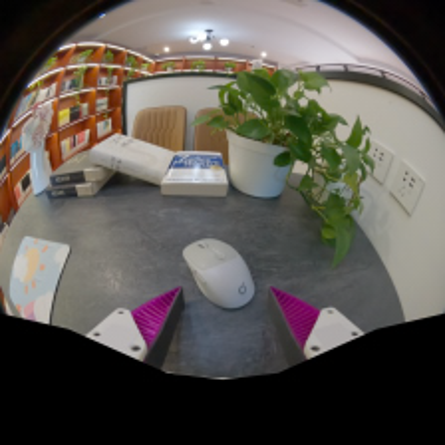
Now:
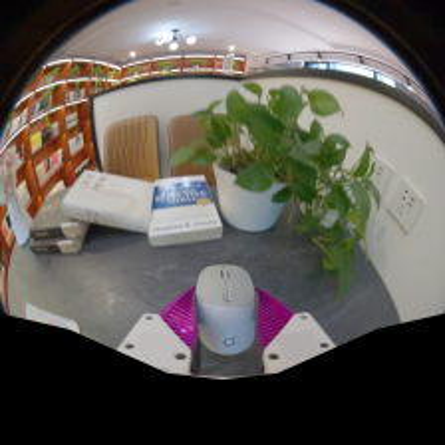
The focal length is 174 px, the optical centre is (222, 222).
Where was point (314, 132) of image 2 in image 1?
[311, 106]
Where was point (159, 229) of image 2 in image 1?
[172, 179]
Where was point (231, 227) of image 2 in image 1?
[237, 191]
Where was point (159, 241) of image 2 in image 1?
[170, 191]
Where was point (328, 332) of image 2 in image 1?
[323, 299]
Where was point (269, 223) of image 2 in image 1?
[273, 192]
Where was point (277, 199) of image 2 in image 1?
[278, 162]
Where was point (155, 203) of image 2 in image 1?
[173, 164]
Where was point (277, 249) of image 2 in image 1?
[277, 213]
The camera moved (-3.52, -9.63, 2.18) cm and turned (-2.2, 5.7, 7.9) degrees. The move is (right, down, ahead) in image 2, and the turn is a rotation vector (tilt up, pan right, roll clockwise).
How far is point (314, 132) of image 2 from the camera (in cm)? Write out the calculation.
In image 1: (311, 106)
Lens distortion: too large to triangulate
Depth ≈ 21.1 cm
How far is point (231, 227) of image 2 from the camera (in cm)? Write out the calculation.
In image 1: (237, 191)
Lens distortion: small
With the camera's turn undone = (237, 191) rotated by (2.2, -5.7, -7.9) degrees = (215, 184)
Disparity in y = 184 - 227 = -43 px
Pixels from centre = 184 - 222 = -38 px
Depth = (focal length · move down - pixels from centre · move ahead) / disparity = (174 · (-9.63) - (-38) · 2.18) / (-43) = (-1675.62 - (-82.84)) / (-43) = -1592.78 / (-43) = 37.0 cm
